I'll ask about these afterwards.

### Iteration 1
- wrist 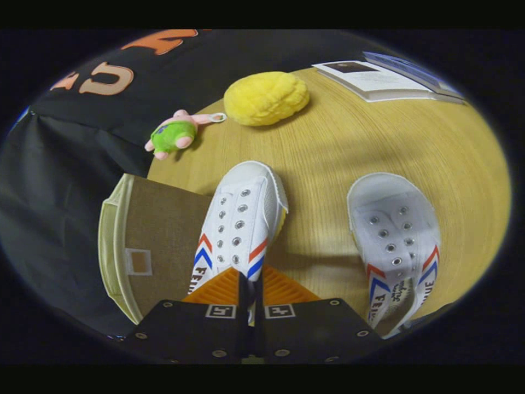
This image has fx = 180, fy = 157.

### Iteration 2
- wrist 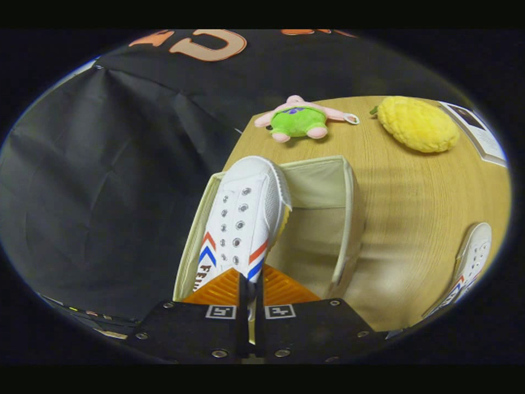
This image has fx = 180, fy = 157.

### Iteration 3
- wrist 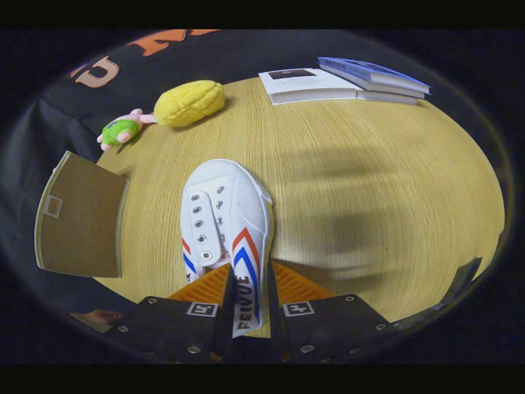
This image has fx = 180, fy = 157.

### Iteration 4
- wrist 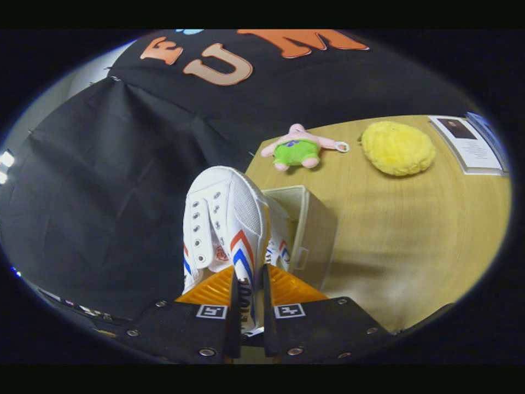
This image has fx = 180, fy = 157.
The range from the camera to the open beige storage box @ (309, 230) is 22 cm.
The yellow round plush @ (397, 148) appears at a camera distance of 26 cm.
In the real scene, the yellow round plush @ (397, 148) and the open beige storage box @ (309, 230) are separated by 25 cm, point to point.
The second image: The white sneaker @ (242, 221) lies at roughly 13 cm from the camera.
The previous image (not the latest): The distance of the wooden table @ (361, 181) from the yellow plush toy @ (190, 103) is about 30 cm.
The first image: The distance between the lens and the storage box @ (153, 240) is 17 cm.
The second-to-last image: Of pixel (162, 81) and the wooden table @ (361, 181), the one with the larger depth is pixel (162, 81).
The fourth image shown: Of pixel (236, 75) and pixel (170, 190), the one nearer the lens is pixel (236, 75).
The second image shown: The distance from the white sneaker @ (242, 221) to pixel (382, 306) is 26 cm.
